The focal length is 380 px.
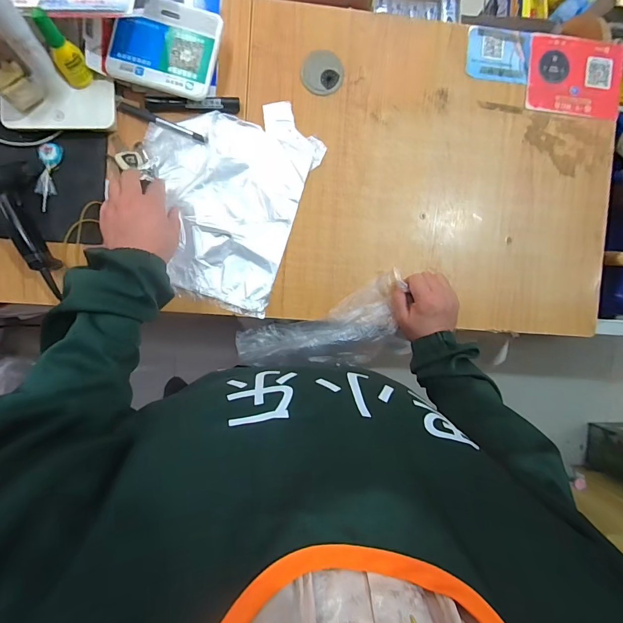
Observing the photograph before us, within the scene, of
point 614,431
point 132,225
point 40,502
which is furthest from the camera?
point 614,431

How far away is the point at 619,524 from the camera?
4.114 feet

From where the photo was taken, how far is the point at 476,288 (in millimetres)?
617

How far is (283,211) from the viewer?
582mm

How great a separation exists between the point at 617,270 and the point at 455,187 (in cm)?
37.4

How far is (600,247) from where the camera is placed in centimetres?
61.4

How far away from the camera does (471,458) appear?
0.29 m

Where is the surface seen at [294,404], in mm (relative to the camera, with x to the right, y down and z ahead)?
(-13, 74, 300)

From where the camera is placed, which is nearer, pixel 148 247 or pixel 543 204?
pixel 148 247

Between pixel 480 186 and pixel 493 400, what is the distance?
33.0 centimetres

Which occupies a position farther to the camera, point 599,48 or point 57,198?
point 599,48

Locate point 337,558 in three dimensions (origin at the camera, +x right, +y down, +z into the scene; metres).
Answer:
(0.015, 0.139, 0.214)

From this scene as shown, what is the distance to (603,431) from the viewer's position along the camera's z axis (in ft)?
5.05

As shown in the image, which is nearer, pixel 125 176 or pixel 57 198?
pixel 125 176

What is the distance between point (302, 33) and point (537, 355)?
5.208 feet

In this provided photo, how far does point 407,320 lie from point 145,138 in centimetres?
46.5

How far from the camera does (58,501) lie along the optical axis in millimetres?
226

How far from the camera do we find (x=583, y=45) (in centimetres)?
60.0

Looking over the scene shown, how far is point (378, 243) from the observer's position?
1.966ft

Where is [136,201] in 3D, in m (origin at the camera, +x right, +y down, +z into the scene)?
(-0.216, -0.136, 0.470)

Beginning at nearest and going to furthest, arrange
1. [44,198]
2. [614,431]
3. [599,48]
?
[44,198] < [599,48] < [614,431]

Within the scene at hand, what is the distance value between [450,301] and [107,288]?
45.4 centimetres

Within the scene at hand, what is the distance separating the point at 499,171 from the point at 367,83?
24.8cm
